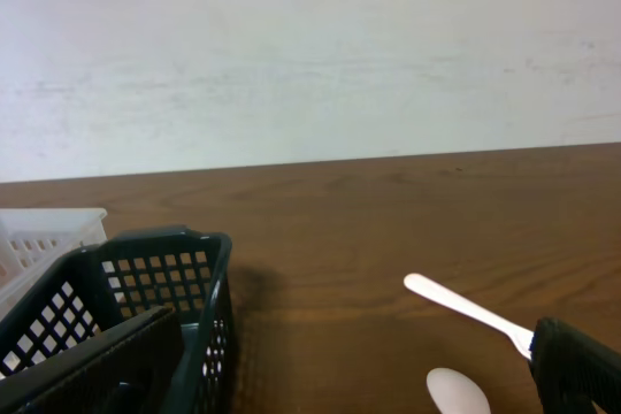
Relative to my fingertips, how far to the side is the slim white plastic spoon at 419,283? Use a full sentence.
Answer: Laterally, the slim white plastic spoon at 419,283 lies away from the gripper tips by 2.4 inches to the right.
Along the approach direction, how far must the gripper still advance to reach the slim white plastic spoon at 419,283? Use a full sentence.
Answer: The forward offset of the slim white plastic spoon at 419,283 from the gripper's fingertips along the gripper's axis is 8.7 inches.
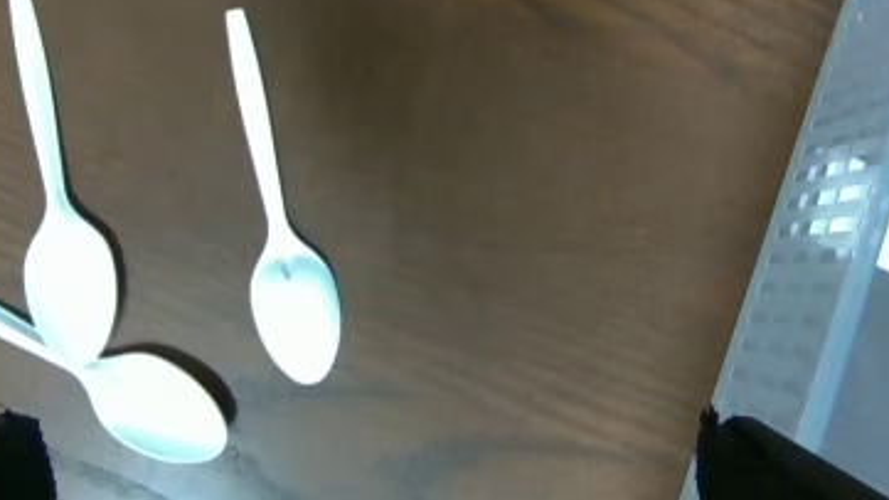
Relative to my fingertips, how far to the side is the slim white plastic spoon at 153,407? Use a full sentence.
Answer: Laterally, the slim white plastic spoon at 153,407 lies away from the gripper tips by 3.5 inches to the left.
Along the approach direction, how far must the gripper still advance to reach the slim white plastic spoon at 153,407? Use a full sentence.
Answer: The forward offset of the slim white plastic spoon at 153,407 from the gripper's fingertips along the gripper's axis is 7.4 inches.
